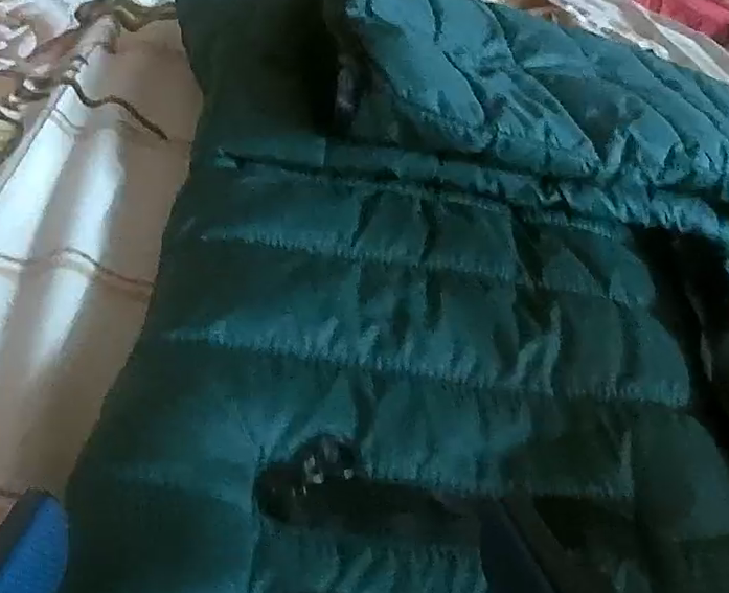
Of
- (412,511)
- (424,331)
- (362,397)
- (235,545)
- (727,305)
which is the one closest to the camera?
(235,545)

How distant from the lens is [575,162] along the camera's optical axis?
24.0 cm

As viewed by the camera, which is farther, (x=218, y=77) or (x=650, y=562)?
(x=218, y=77)

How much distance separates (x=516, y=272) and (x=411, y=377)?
0.07 m

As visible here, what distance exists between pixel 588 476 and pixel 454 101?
0.14m

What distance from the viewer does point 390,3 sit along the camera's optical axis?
0.849ft

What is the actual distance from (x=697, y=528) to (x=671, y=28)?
32.59 inches

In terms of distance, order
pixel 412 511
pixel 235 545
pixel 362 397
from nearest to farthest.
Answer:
pixel 235 545
pixel 412 511
pixel 362 397

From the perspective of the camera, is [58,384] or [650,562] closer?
[650,562]

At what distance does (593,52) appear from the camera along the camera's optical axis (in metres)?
0.32

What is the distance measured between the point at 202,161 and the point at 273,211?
4.2cm

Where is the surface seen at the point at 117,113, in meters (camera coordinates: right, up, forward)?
(-0.119, 0.093, 0.293)

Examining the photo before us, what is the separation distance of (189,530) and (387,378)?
0.245ft

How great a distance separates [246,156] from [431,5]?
0.394 ft

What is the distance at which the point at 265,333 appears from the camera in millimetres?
187

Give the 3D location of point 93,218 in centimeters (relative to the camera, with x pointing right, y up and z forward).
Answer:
(-10.6, 3.2, 23.8)

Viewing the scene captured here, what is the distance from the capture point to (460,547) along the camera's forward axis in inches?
6.11

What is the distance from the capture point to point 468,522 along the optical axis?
0.528 feet

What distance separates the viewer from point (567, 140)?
0.24 meters

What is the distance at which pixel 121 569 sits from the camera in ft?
0.41

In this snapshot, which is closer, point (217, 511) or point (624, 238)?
point (217, 511)

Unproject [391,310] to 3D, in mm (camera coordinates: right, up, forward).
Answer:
(9, -4, 205)

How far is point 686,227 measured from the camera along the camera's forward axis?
10.86 inches
